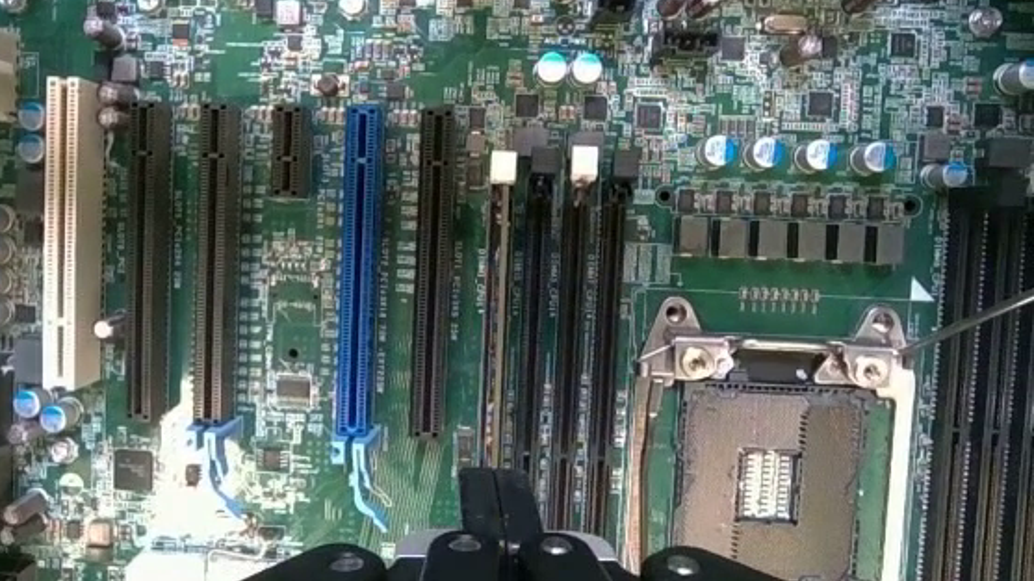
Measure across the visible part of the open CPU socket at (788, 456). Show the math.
Real size ≈ 7.4 cm
Endpoints: (640, 447), (909, 465)
Size in pixels = sqrt((909 - 640)^2 + (465 - 447)^2) = 270 px
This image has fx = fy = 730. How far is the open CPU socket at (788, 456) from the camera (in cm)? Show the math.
Distance = focal length * real size / size in pixels = 730 * 7.4 / 270 = 20.0 cm
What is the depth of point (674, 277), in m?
0.202
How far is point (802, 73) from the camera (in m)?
0.197
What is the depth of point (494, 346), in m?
0.205
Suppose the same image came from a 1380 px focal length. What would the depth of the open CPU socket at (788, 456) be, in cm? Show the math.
Distance = focal length * real size / size in pixels = 1380 * 7.4 / 270 = 37.8 cm
